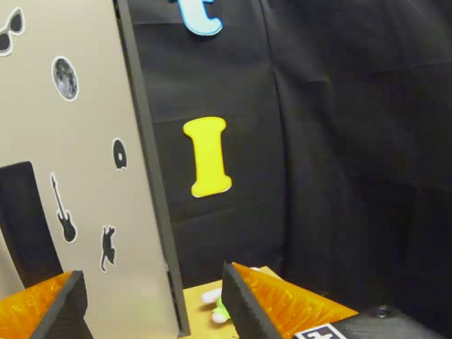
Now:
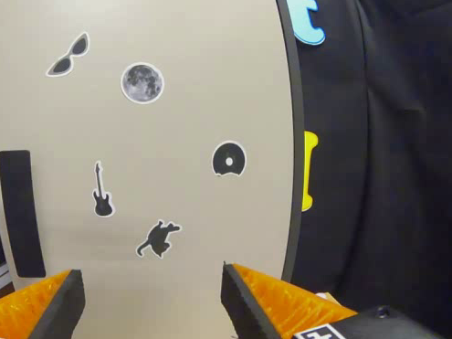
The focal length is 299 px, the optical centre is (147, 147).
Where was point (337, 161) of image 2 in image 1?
[252, 140]
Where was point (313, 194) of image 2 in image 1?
[231, 175]
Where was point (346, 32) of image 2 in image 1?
[247, 17]
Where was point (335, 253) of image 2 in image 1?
[273, 227]
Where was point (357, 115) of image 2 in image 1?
[264, 95]
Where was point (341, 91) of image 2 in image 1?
[243, 75]
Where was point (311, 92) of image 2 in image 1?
[211, 79]
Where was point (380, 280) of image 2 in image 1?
[323, 248]
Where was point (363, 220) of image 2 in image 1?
[291, 193]
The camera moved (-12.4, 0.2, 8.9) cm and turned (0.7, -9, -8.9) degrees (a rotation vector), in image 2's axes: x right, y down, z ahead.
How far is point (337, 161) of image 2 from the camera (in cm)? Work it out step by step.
Match in image 1: (252, 140)
Lens distortion: too large to triangulate
Estimated depth ≈ 89.0 cm
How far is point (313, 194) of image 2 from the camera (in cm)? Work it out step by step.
Match in image 1: (231, 175)
Lens distortion: too large to triangulate
Estimated depth ≈ 90.6 cm
